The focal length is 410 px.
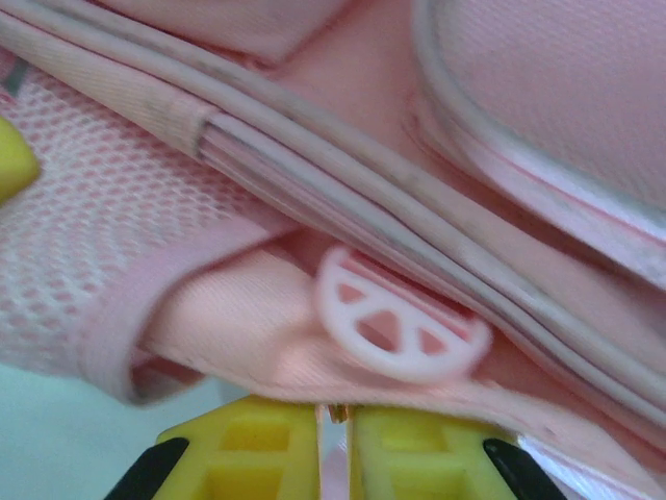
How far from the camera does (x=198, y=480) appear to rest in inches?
2.21

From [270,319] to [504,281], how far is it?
0.044 m

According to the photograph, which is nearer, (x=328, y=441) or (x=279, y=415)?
(x=279, y=415)

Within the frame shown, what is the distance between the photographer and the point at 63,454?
0.607 ft

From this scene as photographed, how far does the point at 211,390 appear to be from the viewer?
182 mm

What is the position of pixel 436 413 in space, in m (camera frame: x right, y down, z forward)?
(0.018, 0.028, 0.071)

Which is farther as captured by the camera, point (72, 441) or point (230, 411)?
point (72, 441)

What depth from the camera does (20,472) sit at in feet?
0.611

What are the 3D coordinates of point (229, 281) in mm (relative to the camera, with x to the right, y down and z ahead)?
(-20, 6, 80)

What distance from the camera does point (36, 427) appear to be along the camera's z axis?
19.0cm

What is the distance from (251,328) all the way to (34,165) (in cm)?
5.6

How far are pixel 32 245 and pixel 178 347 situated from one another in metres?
0.035

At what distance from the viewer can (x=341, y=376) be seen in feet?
0.231

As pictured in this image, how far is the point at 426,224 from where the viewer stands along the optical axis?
7.8 cm

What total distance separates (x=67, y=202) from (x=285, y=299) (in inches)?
2.03

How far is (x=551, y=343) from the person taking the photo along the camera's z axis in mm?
76

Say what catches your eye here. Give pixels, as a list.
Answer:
- student bag [520,104]

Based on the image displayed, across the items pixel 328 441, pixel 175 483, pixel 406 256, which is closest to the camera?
pixel 175 483
